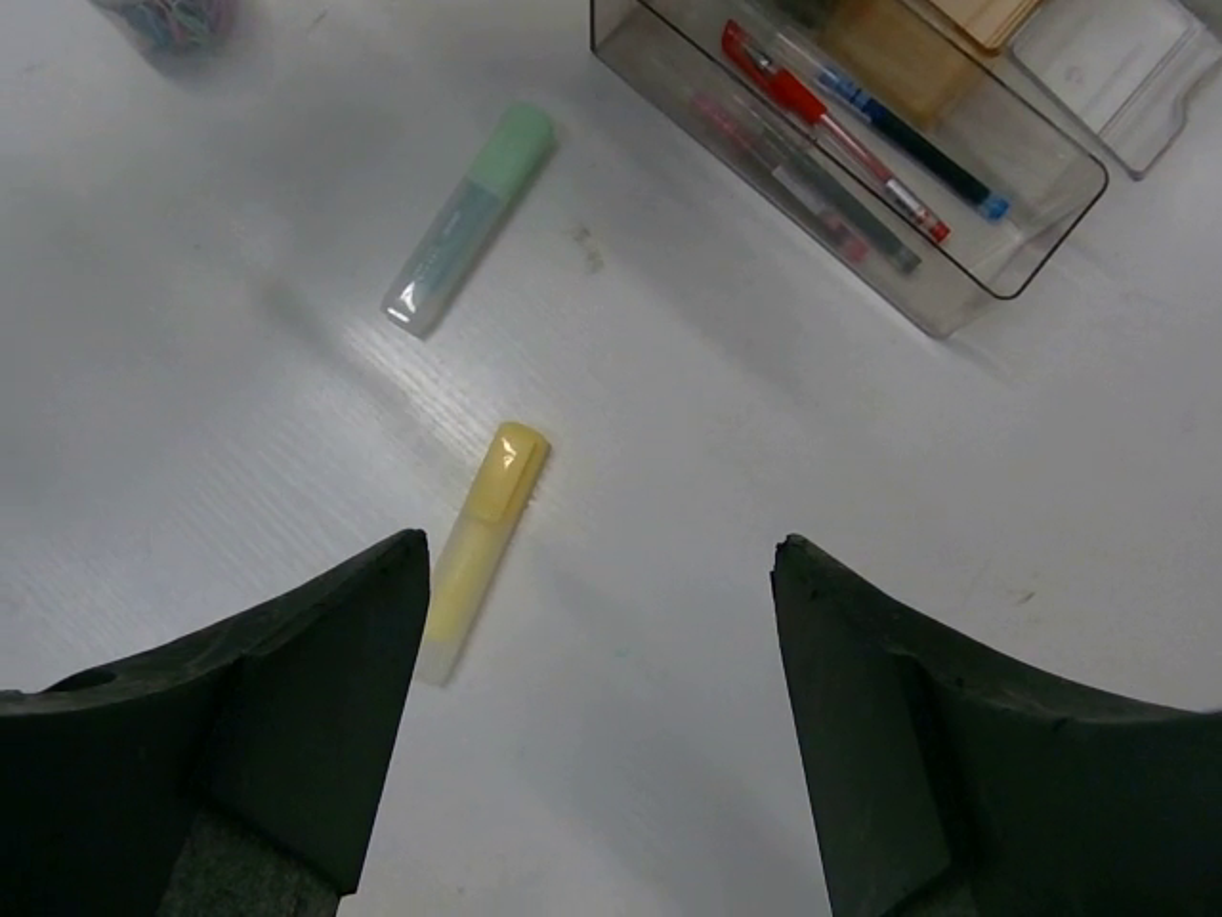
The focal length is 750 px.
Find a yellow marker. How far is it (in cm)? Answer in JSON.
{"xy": [482, 533], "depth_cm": 32.3}
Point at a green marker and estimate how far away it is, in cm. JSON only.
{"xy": [499, 176], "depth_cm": 34.2}
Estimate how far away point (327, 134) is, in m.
0.356
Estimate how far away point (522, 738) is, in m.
0.326
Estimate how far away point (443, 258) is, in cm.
34.0
